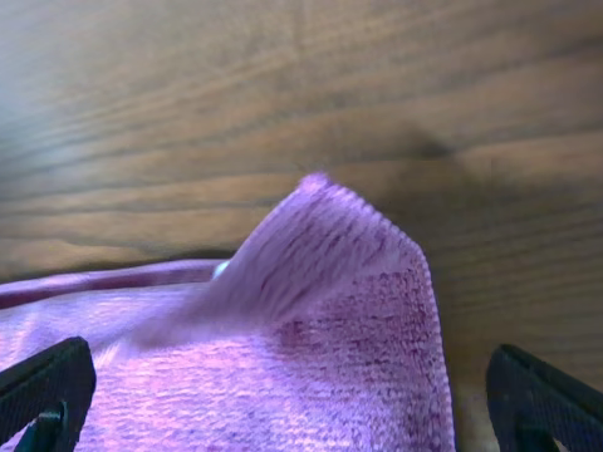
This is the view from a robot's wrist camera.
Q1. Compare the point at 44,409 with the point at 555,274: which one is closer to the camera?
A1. The point at 44,409.

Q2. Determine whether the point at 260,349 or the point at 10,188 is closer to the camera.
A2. The point at 260,349.

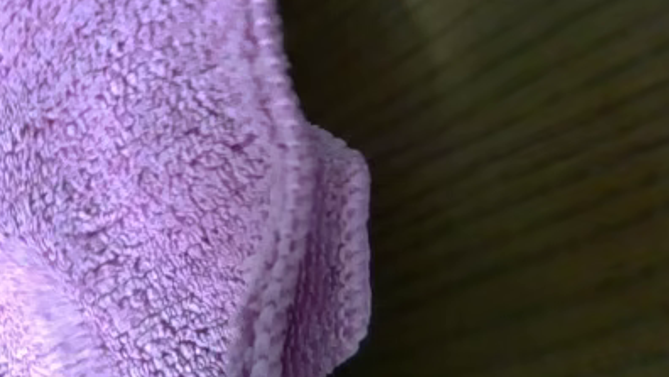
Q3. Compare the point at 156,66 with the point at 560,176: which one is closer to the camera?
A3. The point at 560,176.

